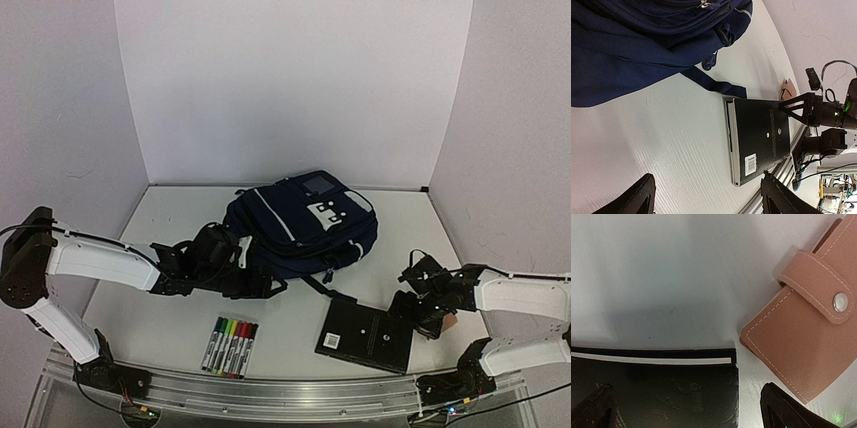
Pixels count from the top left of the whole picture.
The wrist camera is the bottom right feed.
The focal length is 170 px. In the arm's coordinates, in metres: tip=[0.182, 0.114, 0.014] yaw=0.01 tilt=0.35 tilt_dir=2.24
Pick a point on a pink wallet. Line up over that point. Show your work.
Pink wallet: pixel (806, 337)
Where the gripper would land: (695, 394)
Error right in the image ≈ 0.060 m
Error up in the image ≈ 0.037 m
Image right, in the arm's axes = (cos(yaw), sin(yaw)) = (cos(0.01), sin(0.01)) = (1.000, 0.010)
Image up, in the arm's axes = (-sin(yaw), cos(yaw)) = (-0.010, 1.000)
Move = error right * image right + error up * image up = 0.060 * (1.000, 0.010) + 0.037 * (-0.010, 1.000) = (0.060, 0.038) m
Target = tip + move = (0.182, 0.114) + (0.060, 0.038) = (0.242, 0.152) m
Distance to move = sqrt(0.060^2 + 0.038^2) = 0.071 m
Lined up before moving (within 0.02 m)? 0.071 >= 0.02, so no
